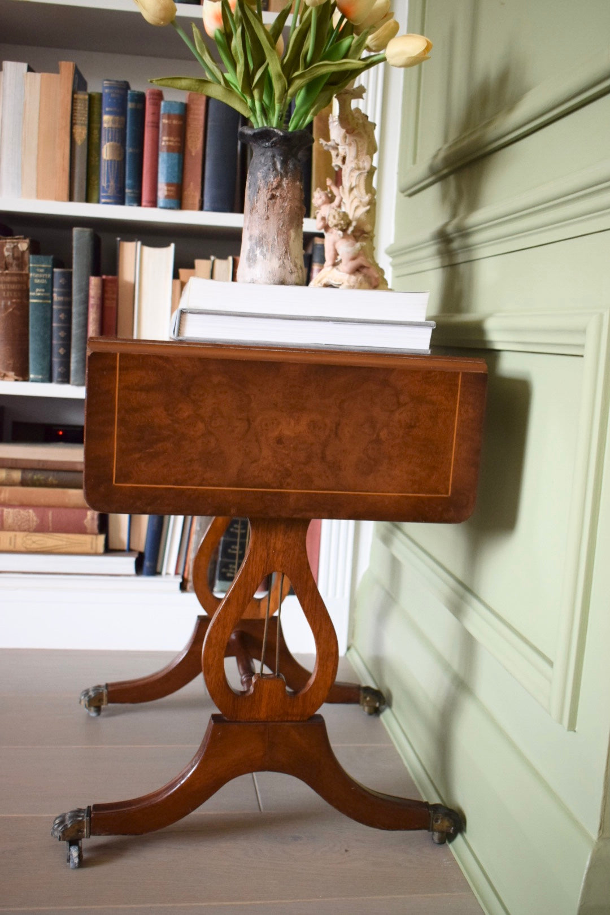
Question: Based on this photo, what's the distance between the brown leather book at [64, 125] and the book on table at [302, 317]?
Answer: It comes to 777 mm.

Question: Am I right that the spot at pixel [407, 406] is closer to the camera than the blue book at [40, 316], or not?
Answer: Yes.

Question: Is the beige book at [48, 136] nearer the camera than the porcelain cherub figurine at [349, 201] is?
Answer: No.

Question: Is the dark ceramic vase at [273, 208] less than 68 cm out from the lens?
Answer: No.

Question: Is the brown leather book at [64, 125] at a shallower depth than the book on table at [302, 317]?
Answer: No.

